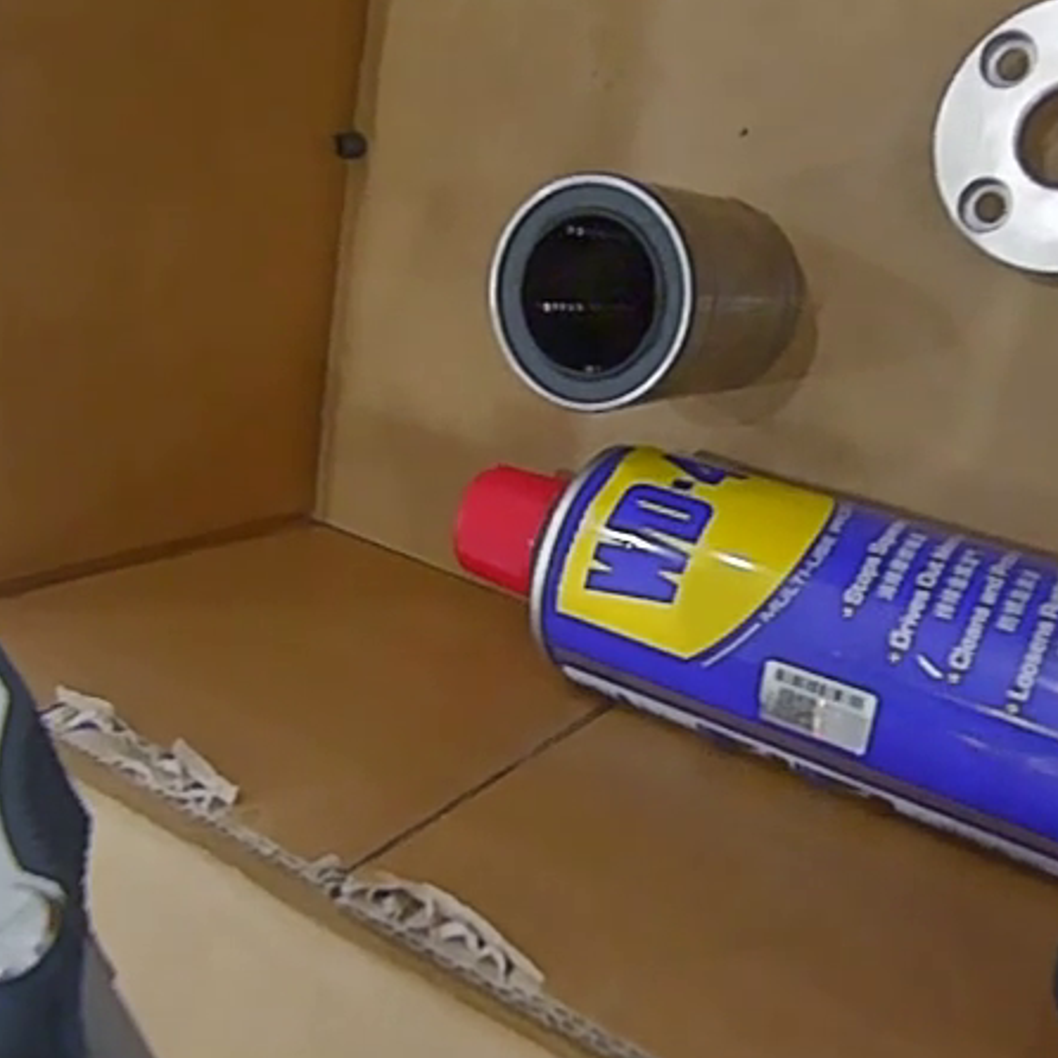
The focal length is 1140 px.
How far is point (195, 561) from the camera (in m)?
0.34
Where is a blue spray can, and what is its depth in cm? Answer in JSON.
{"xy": [947, 677], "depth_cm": 23.7}
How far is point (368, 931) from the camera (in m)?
0.20
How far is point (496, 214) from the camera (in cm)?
33.8
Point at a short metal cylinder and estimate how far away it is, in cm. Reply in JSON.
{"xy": [620, 292], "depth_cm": 27.6}
